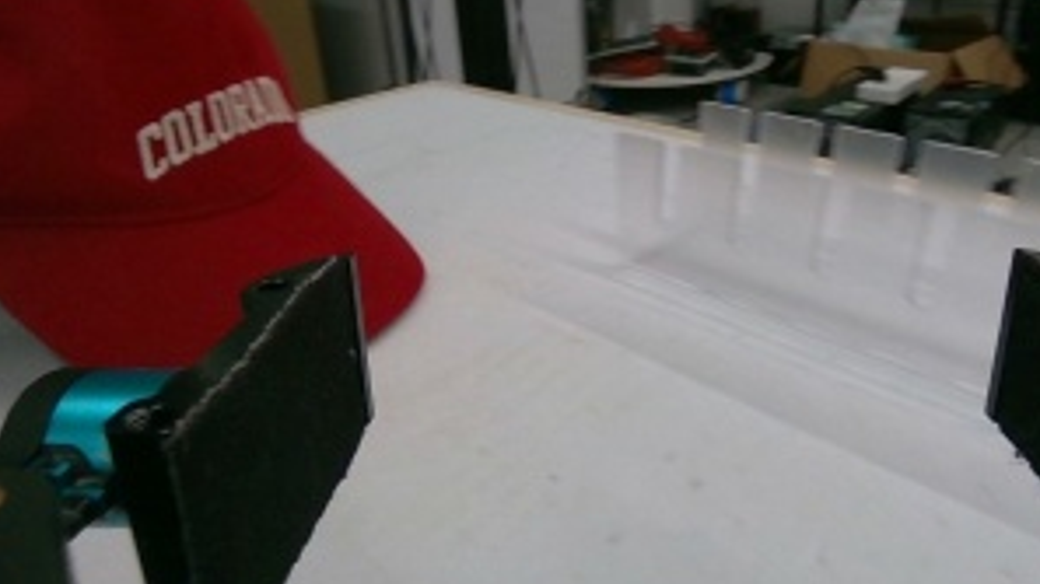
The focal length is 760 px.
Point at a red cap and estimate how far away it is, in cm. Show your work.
Pixel: (82, 138)
Edge pixels: (23, 319), (247, 10)
Size in pixels = sqrt((247 - 23)^2 + (319 - 10)^2) = 382 px
Actual size ≈ 14.8 cm
Depth = focal length * actual size / size in pixels = 760 * 14.8 / 382 = 29.4 cm
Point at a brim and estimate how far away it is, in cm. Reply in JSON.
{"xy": [120, 292], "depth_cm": 28.2}
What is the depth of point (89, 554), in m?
0.22
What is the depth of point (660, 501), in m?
0.23
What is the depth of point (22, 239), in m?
0.28
